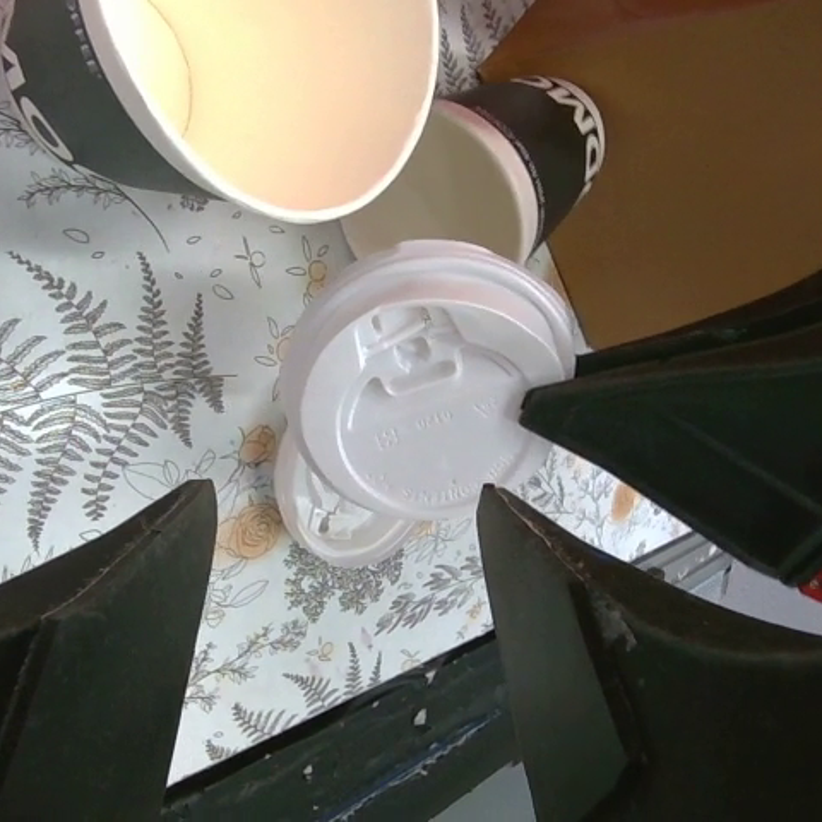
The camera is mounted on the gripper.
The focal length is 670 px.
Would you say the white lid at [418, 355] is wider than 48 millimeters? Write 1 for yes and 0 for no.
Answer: 1
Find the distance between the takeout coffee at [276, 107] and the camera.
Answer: 179 millimeters
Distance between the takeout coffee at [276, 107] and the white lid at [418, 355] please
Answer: 77 millimeters
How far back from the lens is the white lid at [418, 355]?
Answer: 183 millimeters
